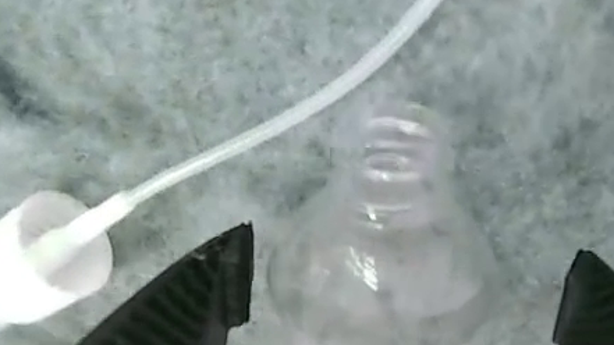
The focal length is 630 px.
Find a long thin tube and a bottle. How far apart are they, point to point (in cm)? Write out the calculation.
Long thin tube: pixel (117, 206), depth ≈ 13.4 cm
Bottle: pixel (380, 271), depth ≈ 14.2 cm
Gap in the image plane ≈ 5.9 cm
Depth gap = 14.2 − 13.4 = 0.8 cm
Total distance = √(gap in the image plane² + depth gap²) = √(5.9² + 0.8²) = 6.0 cm
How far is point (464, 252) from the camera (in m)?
0.14
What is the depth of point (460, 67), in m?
0.12
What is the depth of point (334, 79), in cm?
12.5
